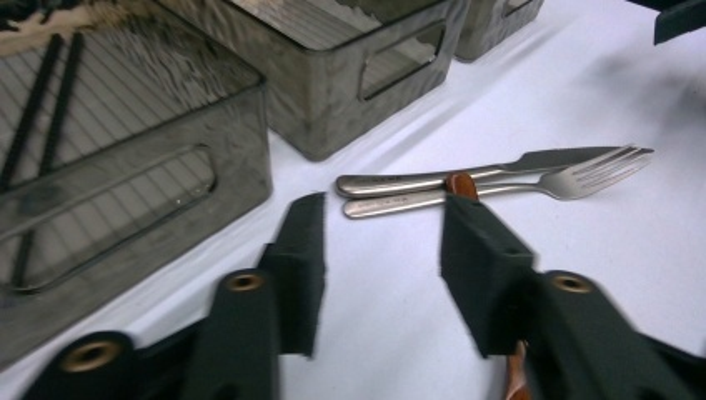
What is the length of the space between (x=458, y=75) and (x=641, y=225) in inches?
6.88

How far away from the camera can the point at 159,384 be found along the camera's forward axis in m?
0.06

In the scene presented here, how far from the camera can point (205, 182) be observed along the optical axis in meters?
0.21

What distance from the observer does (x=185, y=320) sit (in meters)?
0.17

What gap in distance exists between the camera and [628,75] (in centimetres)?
33.3

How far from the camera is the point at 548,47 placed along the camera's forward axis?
1.157 feet

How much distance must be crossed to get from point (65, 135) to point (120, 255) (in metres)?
0.13

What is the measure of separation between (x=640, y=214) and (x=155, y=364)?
0.28 m

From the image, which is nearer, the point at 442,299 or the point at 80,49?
the point at 442,299

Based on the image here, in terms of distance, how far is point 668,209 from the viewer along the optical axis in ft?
0.77

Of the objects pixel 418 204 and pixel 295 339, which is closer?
pixel 295 339

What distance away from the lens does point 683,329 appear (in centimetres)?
18.5

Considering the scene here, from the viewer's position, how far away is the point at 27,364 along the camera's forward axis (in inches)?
5.89

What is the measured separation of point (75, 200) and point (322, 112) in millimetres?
122

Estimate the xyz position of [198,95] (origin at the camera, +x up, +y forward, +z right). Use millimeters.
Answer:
(65, 223, -95)

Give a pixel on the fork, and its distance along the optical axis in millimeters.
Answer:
(573, 177), 242 millimeters

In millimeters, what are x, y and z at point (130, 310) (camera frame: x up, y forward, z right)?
(-51, 167, -103)

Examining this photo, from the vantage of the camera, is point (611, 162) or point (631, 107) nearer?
point (611, 162)
